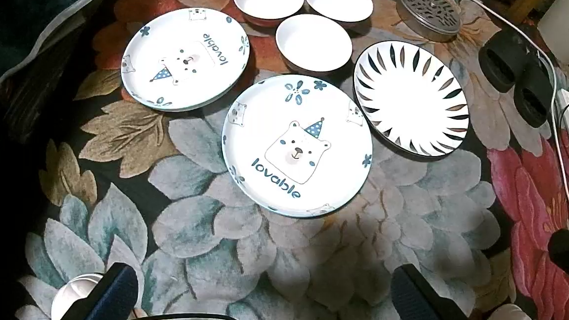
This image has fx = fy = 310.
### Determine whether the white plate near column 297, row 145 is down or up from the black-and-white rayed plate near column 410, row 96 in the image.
Down

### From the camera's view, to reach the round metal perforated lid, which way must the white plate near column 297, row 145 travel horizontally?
Right

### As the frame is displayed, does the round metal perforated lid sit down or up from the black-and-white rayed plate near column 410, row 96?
Up

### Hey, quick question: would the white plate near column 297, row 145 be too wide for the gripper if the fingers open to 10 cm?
Yes

